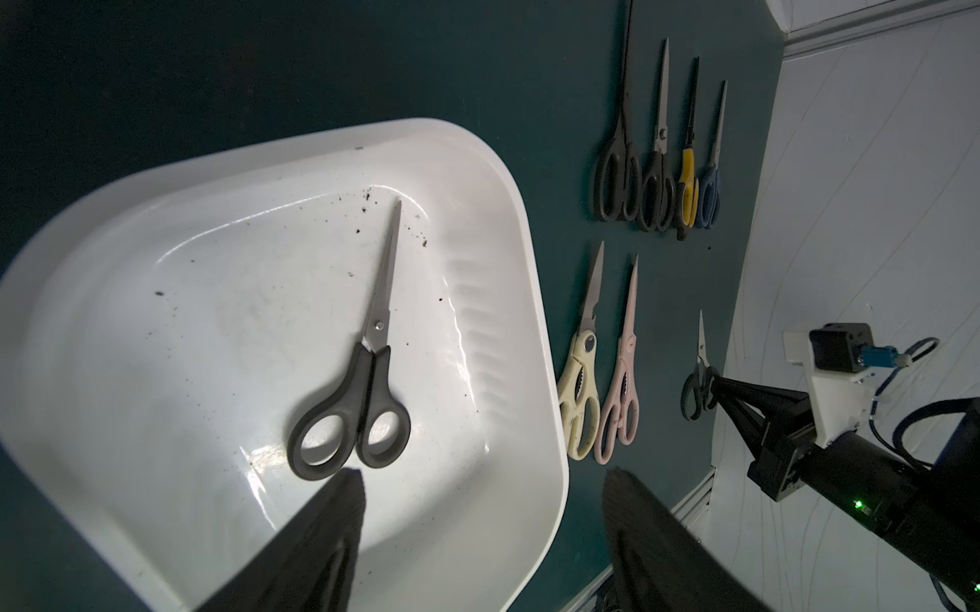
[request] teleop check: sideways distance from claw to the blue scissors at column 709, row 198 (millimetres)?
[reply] 266 millimetres to the right
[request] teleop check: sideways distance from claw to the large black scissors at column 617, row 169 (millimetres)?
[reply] 108 millimetres to the right
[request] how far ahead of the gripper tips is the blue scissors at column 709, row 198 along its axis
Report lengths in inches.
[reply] 13.8 inches
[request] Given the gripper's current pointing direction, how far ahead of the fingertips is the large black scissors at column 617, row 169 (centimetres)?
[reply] 23.3 centimetres
